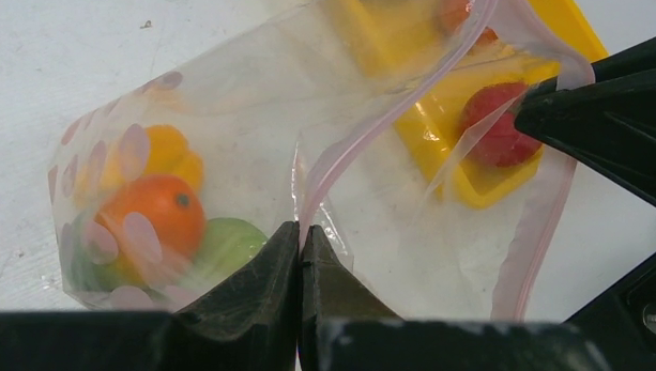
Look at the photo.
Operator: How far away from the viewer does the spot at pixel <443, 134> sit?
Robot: About 43 centimeters from the camera.
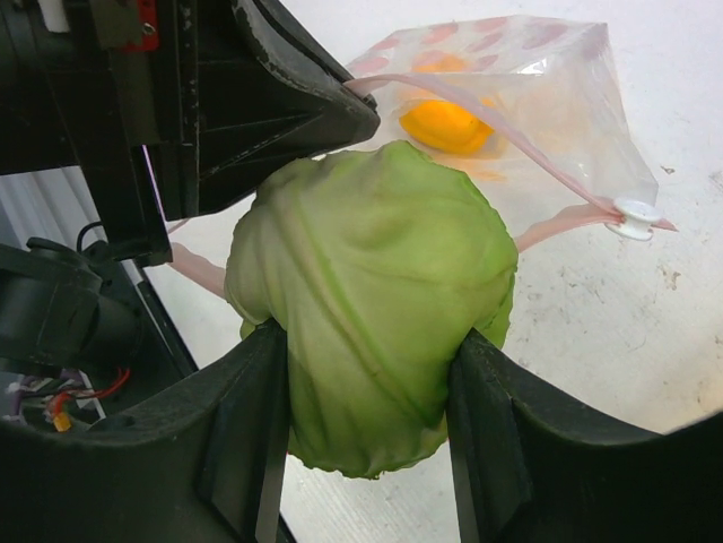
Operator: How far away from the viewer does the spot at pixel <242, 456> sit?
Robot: About 9 centimeters from the camera.
